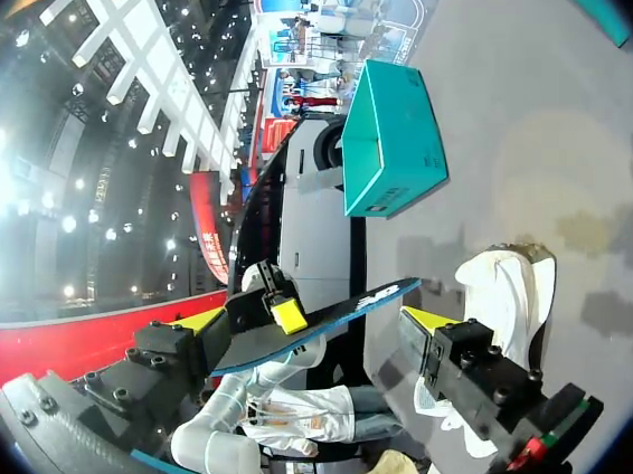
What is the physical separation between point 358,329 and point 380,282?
209.8 centimetres

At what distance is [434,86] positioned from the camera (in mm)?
390

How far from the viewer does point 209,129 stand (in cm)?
653.2

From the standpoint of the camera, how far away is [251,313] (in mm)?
299

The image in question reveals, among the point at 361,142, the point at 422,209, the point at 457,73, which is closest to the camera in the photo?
the point at 457,73

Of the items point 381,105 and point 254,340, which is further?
point 381,105

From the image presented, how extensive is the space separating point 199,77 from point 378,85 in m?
8.033

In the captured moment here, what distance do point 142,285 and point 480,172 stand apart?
265.09 inches

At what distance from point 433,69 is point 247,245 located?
260.8 centimetres

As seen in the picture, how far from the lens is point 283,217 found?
2.681 m

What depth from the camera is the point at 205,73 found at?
574.5cm

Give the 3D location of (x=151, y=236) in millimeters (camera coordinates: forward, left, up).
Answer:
(5197, 4354, -29)

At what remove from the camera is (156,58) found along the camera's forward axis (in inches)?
146.24

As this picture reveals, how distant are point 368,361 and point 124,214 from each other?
5.963 meters

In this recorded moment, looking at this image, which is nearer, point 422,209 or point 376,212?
point 422,209

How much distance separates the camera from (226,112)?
6.608 metres

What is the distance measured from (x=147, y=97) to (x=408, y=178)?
22.609ft

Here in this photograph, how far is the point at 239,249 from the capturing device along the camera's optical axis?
2684mm

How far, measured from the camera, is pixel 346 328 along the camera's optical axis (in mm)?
2627

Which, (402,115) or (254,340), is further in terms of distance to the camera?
(402,115)

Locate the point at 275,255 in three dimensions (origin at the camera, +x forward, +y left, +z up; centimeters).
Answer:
(279.5, 48.5, -21.9)

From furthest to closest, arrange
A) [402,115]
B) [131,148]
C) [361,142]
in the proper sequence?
[131,148] > [361,142] > [402,115]

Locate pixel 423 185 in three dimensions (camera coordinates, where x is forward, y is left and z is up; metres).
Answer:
(0.447, -0.221, 0.106)
